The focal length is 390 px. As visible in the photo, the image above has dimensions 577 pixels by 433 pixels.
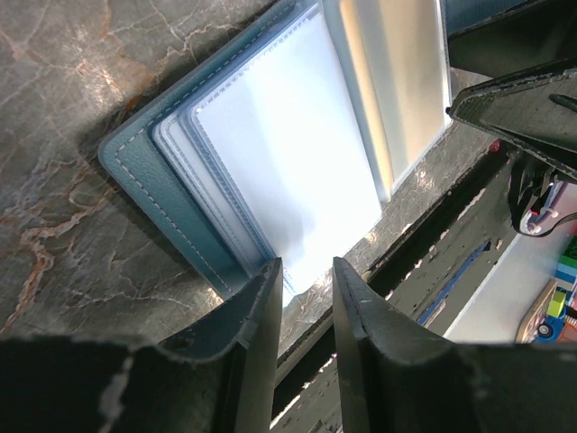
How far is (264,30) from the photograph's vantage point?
0.12 meters

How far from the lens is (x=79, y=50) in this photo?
0.298 feet

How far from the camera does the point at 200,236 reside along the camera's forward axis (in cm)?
12.3

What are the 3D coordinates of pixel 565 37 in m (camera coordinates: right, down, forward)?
(0.124, -0.080, 0.166)

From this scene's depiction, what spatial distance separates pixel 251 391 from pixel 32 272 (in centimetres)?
6.6

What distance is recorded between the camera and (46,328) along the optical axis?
0.11 metres

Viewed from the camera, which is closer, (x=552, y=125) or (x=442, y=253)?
(x=552, y=125)

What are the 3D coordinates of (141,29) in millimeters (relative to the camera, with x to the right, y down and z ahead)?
(-36, -46, 98)

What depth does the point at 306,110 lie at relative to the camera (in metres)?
0.13

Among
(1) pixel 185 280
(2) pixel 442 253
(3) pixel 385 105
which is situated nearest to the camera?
(1) pixel 185 280

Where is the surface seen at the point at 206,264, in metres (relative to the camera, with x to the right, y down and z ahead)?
(-0.026, 0.016, 0.129)

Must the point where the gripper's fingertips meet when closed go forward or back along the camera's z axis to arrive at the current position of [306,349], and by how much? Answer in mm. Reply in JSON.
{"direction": "forward", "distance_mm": 57}

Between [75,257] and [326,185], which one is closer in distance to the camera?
[75,257]

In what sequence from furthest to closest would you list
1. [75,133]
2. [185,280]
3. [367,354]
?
[185,280]
[75,133]
[367,354]

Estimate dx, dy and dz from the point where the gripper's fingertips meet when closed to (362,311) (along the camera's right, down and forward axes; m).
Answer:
(0.011, 0.003, -0.058)

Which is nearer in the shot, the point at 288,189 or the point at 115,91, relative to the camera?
the point at 115,91

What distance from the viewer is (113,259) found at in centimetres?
11.3

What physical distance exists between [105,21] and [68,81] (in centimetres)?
1.6

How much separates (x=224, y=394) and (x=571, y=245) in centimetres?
80.0

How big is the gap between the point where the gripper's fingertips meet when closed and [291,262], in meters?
0.006

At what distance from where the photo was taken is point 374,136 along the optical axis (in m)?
0.16

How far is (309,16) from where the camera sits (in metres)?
0.12

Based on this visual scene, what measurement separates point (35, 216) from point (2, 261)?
0.040ft

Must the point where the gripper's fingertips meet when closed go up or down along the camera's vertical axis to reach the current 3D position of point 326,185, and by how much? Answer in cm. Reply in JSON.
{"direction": "up", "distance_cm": 3.1}

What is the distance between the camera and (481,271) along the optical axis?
34.8 centimetres

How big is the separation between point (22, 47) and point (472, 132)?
0.788ft

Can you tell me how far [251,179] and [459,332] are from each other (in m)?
0.33
